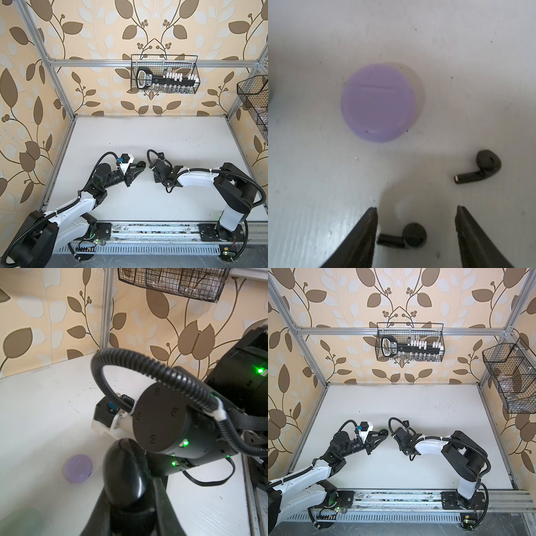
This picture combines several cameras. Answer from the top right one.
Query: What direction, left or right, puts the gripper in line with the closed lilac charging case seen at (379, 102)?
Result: left
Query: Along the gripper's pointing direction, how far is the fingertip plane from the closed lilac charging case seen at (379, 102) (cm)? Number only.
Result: 2.9
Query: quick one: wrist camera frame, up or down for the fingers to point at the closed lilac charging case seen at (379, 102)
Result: up
